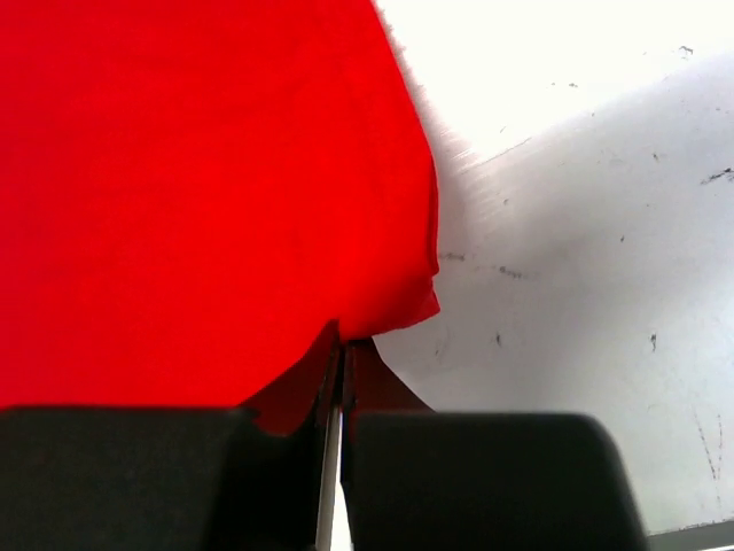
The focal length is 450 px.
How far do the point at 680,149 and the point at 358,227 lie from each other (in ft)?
0.327

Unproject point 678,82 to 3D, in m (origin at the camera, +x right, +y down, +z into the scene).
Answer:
(0.087, -0.056, 0.124)

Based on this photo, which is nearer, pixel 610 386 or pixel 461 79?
pixel 461 79

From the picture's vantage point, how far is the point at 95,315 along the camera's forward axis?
191 millimetres

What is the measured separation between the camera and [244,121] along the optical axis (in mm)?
149

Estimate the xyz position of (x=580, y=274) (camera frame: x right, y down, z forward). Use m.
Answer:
(0.071, -0.002, 0.148)

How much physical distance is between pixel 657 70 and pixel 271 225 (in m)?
0.127

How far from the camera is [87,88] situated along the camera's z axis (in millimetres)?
157

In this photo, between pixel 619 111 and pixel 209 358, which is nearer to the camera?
pixel 619 111

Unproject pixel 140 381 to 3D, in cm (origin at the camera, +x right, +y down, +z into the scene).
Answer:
(-10.2, 4.4, 20.0)

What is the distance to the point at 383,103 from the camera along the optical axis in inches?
5.49

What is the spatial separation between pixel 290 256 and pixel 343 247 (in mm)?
20

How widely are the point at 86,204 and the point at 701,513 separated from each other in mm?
266

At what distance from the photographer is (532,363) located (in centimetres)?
16.3

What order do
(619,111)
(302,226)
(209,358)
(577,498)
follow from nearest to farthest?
(577,498) → (619,111) → (302,226) → (209,358)

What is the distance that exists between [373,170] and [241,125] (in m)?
0.047

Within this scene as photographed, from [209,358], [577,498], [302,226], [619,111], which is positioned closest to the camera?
[577,498]

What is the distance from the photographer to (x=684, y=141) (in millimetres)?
129

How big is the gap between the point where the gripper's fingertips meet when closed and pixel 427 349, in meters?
0.036

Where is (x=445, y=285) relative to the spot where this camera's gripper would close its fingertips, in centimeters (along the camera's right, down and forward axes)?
(3.4, -1.6, 1.0)

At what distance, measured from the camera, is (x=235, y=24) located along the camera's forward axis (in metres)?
0.139

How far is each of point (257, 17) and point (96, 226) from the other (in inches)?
4.00

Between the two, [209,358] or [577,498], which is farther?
[209,358]

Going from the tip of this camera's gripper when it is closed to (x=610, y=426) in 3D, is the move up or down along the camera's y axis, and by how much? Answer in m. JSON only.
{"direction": "down", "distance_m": 0.037}

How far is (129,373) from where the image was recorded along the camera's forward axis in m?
0.200

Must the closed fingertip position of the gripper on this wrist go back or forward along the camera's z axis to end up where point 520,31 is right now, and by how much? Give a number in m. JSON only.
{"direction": "back", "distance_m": 0.022}

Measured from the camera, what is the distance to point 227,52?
14.3cm
